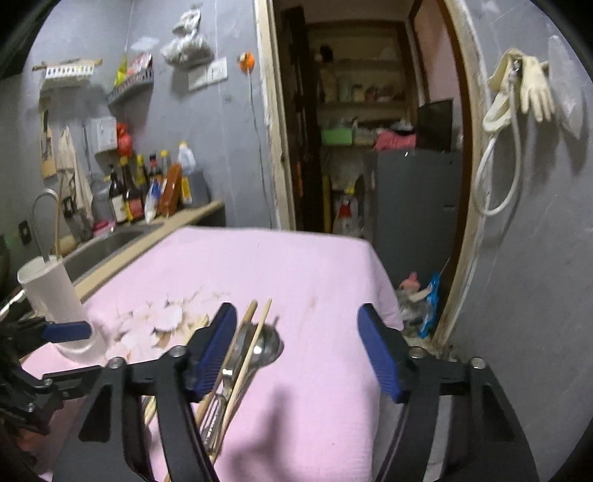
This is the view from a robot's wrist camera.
range to pixel (216, 156) (centimetres) ... 75.3
larger camera distance pixel (469, 168) or pixel (404, 144) ... pixel (404, 144)
real distance pixel (469, 168) to pixel (331, 232) (centimetres) ... 127.7
camera range to pixel (443, 109) (centimetres) ... 81.2
straight-line distance pixel (269, 216) to pixel (404, 144) (centimetres) ... 117.9
camera-to-pixel (317, 265) distance (centimetres) ... 35.2
more distant: pixel (269, 216) or pixel (331, 232) ... pixel (331, 232)
